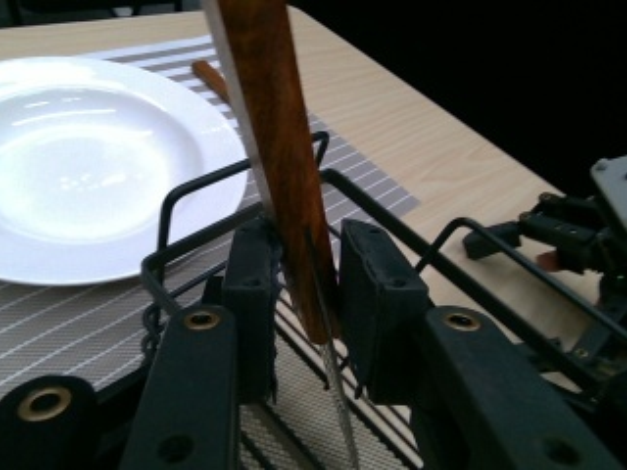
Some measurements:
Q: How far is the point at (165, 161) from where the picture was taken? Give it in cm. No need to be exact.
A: The camera is 30 cm from the point at (165, 161).
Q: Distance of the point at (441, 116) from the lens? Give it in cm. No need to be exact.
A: Its depth is about 50 cm.
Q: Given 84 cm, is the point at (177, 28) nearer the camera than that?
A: Yes.
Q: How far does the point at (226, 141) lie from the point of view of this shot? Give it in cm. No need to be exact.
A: 30 cm.
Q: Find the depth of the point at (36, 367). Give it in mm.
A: Somewhere near 195 mm.
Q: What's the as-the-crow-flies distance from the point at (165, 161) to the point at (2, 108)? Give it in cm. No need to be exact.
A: About 11 cm.
